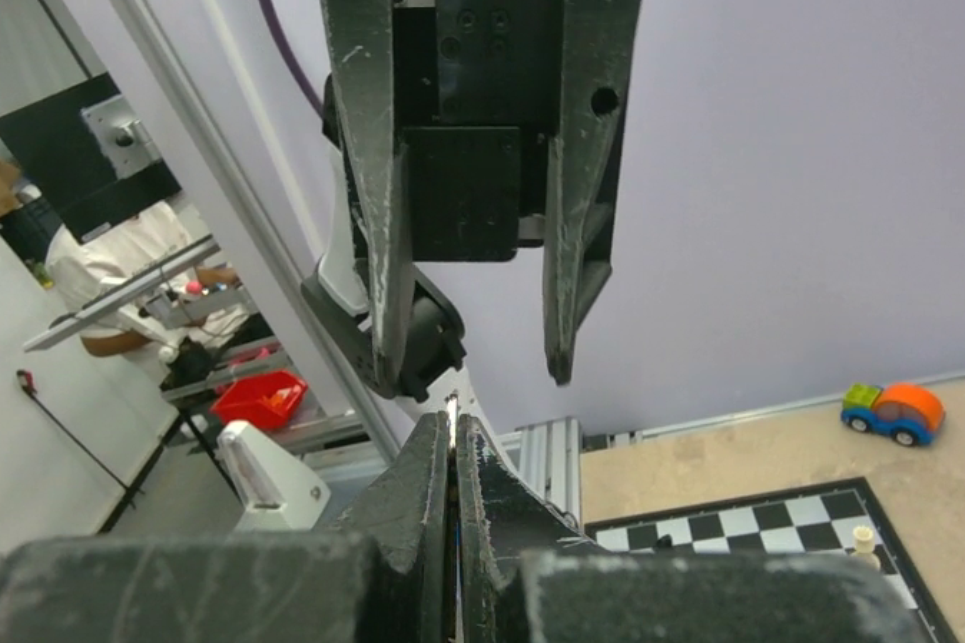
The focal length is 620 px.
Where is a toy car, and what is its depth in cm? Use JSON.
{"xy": [896, 411], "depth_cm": 71.1}
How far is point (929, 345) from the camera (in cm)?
80.2
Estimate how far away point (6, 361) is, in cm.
244.9
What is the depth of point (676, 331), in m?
0.856
